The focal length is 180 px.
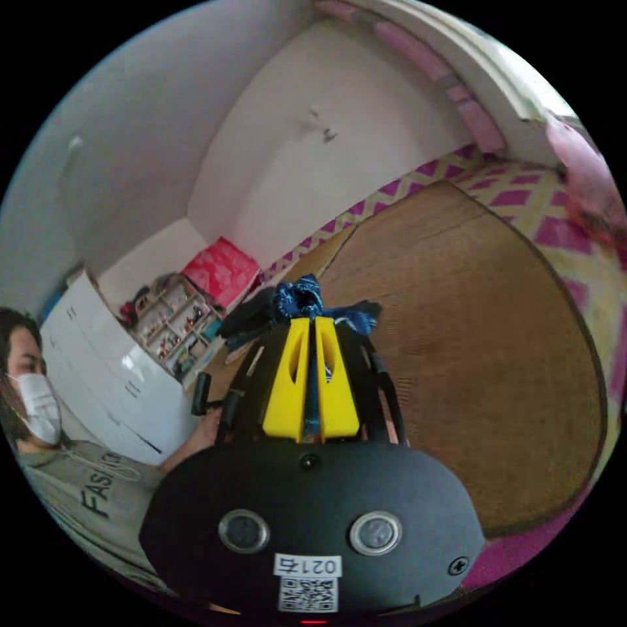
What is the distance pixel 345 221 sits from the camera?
6.823 ft

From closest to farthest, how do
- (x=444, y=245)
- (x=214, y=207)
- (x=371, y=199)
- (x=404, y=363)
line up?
(x=404, y=363), (x=444, y=245), (x=371, y=199), (x=214, y=207)

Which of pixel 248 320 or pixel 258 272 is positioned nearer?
pixel 248 320

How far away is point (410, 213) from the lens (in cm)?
107.8

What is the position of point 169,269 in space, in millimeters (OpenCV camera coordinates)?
(-2802, -874, 2917)

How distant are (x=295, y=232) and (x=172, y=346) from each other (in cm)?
287.7

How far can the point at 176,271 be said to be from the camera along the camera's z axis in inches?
118.12

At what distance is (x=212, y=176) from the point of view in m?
2.26

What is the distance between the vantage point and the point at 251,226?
2786 mm

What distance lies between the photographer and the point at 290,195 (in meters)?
2.14

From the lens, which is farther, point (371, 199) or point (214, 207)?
point (214, 207)

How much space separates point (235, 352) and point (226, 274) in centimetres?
250.5

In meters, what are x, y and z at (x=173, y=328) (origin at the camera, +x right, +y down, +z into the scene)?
(-2.547, 0.255, 2.799)

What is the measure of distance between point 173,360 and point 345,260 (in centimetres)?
330.4

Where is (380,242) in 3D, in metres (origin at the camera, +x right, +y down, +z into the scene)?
(0.401, -0.428, 1.025)

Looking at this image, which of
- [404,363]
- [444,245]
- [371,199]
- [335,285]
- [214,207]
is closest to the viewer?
[404,363]

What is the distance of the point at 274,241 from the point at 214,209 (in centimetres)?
138.1

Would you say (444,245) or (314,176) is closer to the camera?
(444,245)

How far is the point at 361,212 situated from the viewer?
1.89 metres

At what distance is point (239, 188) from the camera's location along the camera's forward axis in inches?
90.83

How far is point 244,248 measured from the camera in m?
3.27

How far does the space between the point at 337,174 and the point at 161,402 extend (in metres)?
3.73

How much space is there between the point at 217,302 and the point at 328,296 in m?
2.73
